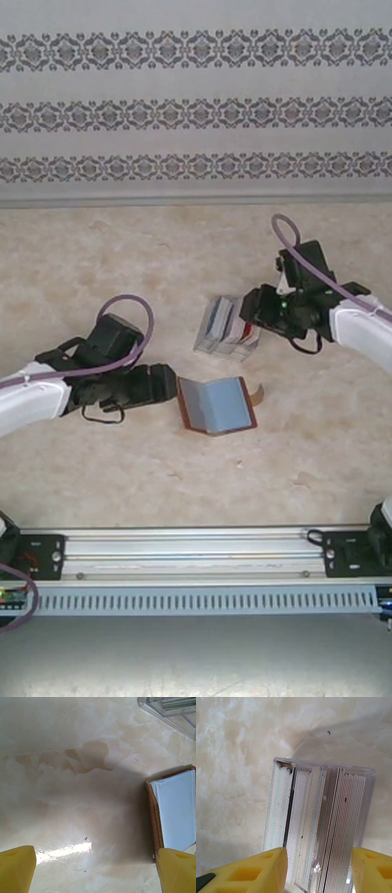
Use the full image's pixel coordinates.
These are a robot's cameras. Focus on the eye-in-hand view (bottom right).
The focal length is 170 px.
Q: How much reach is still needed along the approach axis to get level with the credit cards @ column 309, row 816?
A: 2.9 cm
